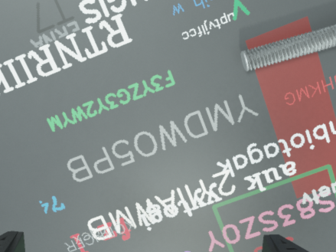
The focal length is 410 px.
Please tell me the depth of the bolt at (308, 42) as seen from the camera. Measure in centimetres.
29.3cm from the camera.
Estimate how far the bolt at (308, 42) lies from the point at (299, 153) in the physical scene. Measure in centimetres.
My estimate is 9.6cm.
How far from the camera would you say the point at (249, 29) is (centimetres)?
I'd estimate 30.7cm.
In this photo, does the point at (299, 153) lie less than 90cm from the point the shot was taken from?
yes
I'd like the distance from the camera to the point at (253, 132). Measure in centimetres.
Around 33.4cm.
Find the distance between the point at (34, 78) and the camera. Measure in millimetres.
I'd say 310mm.
